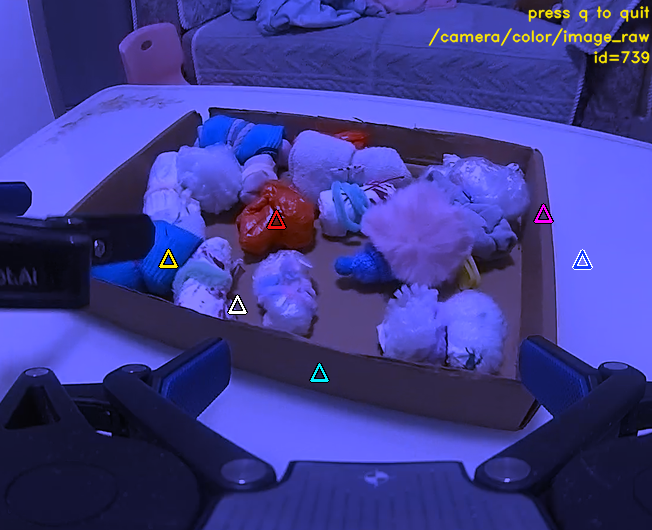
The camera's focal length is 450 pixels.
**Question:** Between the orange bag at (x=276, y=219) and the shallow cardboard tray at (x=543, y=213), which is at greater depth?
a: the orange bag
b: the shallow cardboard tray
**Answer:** a

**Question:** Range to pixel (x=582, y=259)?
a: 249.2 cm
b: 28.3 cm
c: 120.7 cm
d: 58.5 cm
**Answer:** b

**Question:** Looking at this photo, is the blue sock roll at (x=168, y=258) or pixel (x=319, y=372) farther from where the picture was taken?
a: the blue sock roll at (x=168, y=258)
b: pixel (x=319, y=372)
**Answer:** a

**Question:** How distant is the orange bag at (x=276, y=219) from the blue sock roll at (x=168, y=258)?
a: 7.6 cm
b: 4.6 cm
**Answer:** a

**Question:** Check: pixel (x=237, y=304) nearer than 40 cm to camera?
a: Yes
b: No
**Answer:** a

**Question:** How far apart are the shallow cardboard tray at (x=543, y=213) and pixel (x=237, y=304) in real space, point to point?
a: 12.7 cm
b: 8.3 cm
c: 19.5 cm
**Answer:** c

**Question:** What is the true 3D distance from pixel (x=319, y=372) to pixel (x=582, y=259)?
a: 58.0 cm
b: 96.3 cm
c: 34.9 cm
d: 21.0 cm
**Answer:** d

